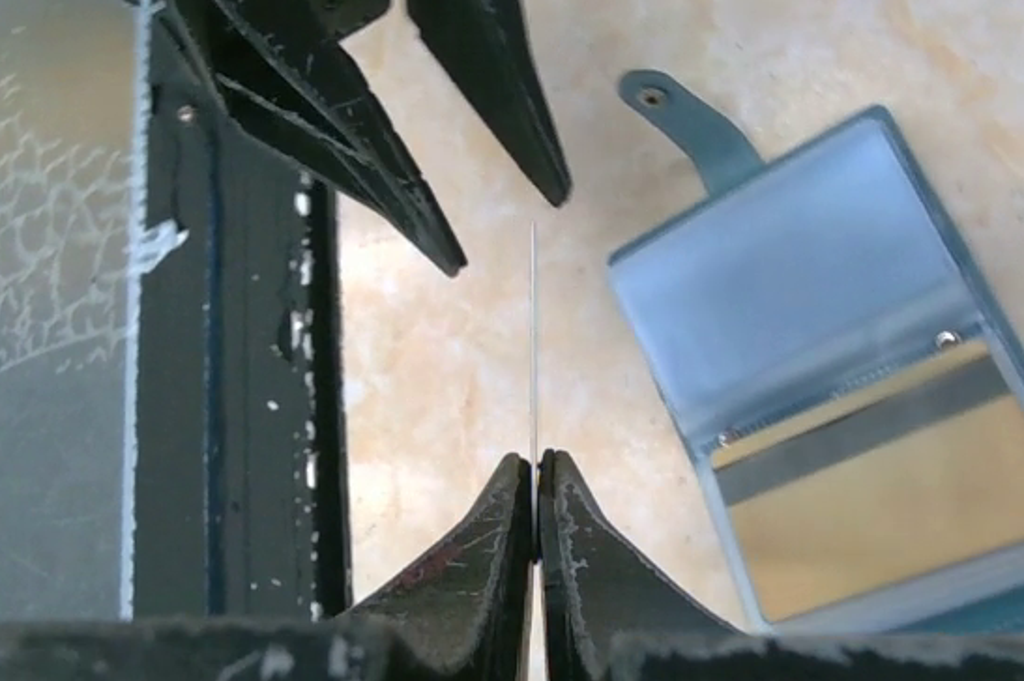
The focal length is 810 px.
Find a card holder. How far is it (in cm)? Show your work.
Pixel: (914, 511)
Endpoints: (687, 448), (981, 279)
Apparent span = √((981 − 687)² + (448 − 279)²) = 339 px
Actual span ≈ 10.0 cm
Distance = focal length × actual span / apparent span = 810 × 10.0 / 339 = 23.9 cm
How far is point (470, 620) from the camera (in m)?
0.08
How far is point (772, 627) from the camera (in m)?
0.23
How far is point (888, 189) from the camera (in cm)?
23.3
